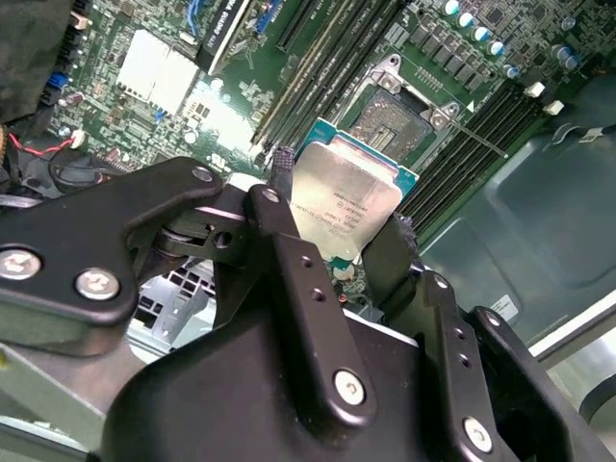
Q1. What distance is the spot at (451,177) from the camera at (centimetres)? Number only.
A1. 29.9

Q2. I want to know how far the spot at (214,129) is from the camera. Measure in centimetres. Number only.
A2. 28.9

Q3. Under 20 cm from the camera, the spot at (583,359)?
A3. No.

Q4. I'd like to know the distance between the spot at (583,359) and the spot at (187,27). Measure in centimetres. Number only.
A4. 41.2

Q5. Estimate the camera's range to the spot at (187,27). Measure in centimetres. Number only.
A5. 25.3

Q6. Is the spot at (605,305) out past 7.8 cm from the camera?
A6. Yes.

